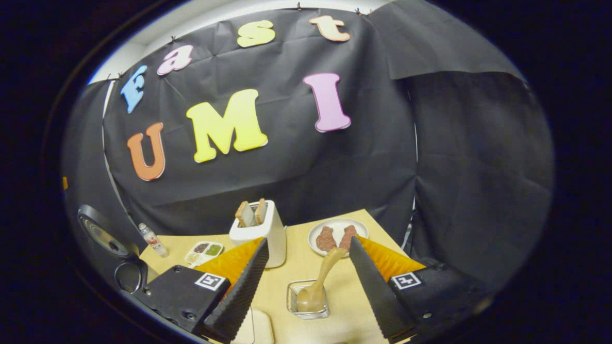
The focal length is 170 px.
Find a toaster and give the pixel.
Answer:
[262,234]

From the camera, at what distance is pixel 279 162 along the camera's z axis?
0.70 metres

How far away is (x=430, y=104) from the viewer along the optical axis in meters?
0.57

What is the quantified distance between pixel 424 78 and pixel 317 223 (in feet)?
3.06

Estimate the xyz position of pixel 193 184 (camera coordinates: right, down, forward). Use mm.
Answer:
(-528, 65, 647)

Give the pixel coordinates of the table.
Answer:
[347, 327]

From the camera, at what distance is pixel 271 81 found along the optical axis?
646 millimetres

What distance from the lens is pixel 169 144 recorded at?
23.07 inches

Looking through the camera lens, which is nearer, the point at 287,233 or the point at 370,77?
the point at 287,233

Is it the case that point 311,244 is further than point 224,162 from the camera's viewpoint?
No

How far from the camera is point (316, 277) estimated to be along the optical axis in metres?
0.35

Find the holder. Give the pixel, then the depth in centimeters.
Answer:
(308,300), 22.8 centimeters

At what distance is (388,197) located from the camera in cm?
80.4

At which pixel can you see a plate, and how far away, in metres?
(337,229), 0.536 metres

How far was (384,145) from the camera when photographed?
746 millimetres

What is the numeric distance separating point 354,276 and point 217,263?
0.39m

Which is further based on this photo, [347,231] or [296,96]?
[296,96]

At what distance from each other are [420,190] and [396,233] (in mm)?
344

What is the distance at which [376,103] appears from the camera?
70.6 cm

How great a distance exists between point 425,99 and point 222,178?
3.484 ft

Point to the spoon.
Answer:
(320, 282)

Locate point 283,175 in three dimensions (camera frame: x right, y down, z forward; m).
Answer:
(-0.095, 0.018, 0.709)
